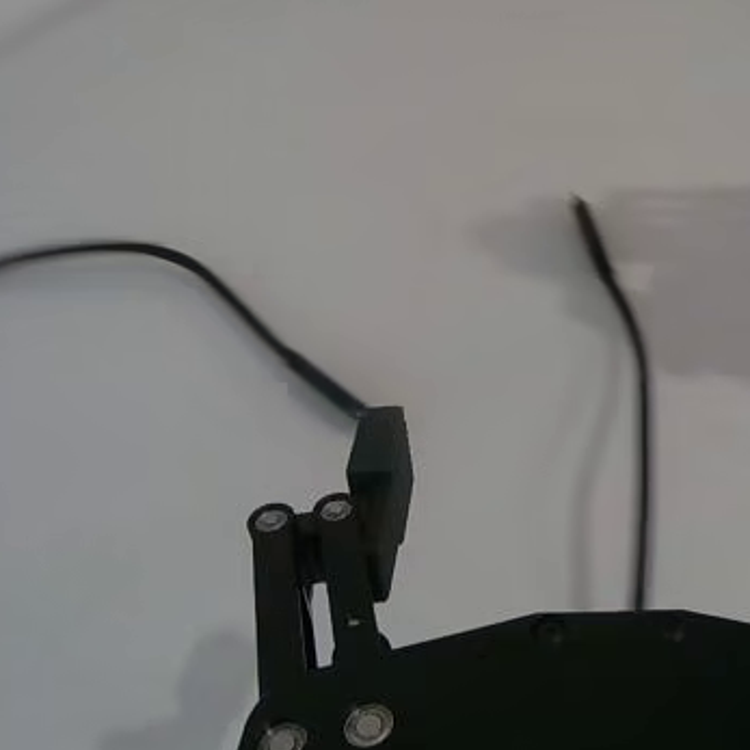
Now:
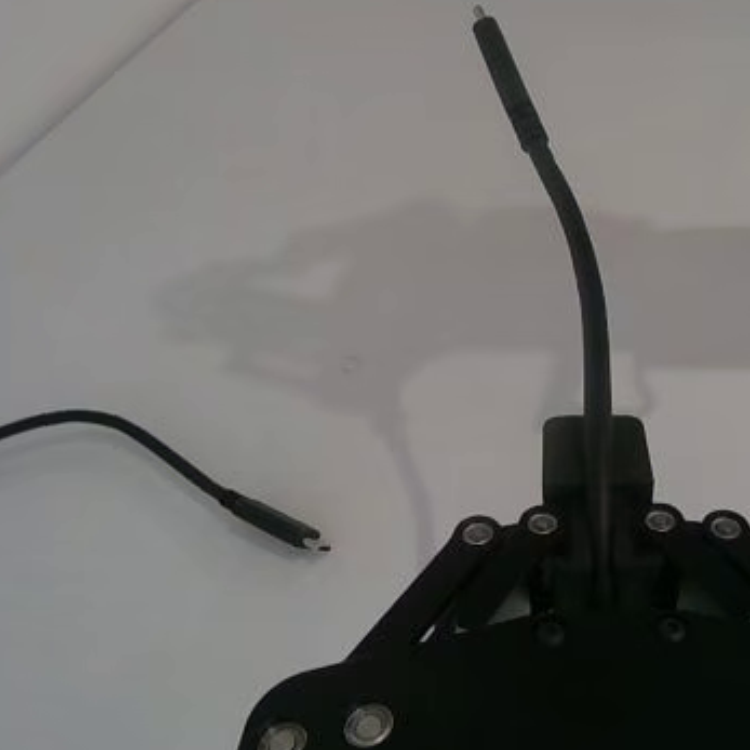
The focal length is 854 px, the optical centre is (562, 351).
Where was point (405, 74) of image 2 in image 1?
[501, 11]
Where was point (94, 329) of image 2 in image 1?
[168, 176]
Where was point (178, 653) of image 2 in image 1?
[228, 483]
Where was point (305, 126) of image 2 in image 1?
[398, 37]
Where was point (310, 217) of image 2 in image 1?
[396, 118]
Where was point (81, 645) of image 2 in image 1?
[129, 458]
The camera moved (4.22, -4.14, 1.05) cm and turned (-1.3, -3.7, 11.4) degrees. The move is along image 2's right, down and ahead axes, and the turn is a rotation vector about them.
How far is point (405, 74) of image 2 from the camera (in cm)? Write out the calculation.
Match in image 1: (501, 11)
Lens distortion: small
With the camera's turn undone = (501, 11) rotated by (1.3, 3.7, -11.4) degrees = (487, 4)
Disparity in x = 487 − 405 = 82 px
Pixels from centre = 487 − 562 = -75 px
Depth = (focal length × move right − pixels from centre × move ahead) ÷ disparity = (854 × 4.22 − (-75) × 1.05) ÷ 82 = (3603.88 − (-78.75)) ÷ 82 = 3682.63 ÷ 82 = 44.9 cm
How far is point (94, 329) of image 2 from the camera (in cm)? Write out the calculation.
Match in image 1: (168, 176)
Lens distortion: small
With the camera's turn undone = (168, 176) rotated by (1.3, 3.7, -11.4) degrees = (204, 235)
Disparity in x = 204 − 94 = 110 px
Pixels from centre = 204 − 562 = -358 px
Depth = (focal length × move right − pixels from centre × move ahead) ÷ disparity = (854 × 4.22 − (-358) × 1.05) ÷ 110 = (3603.88 − (-375.9)) ÷ 110 = 3979.78 ÷ 110 = 36.2 cm
